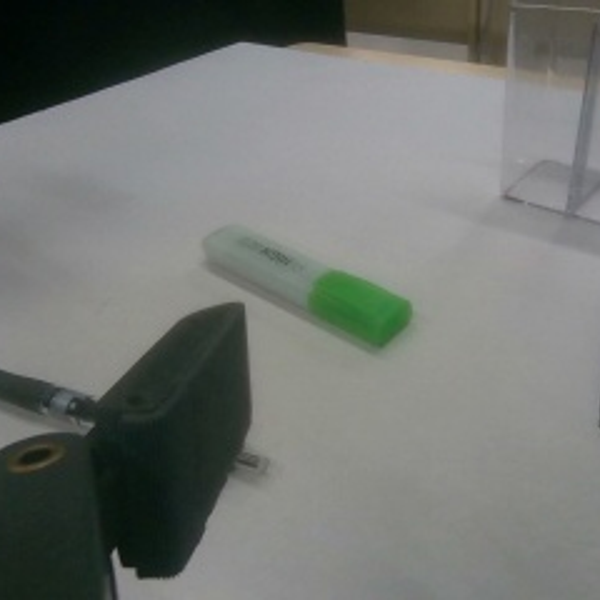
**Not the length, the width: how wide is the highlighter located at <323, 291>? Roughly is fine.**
2 centimetres

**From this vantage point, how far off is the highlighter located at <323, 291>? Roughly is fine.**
24 centimetres

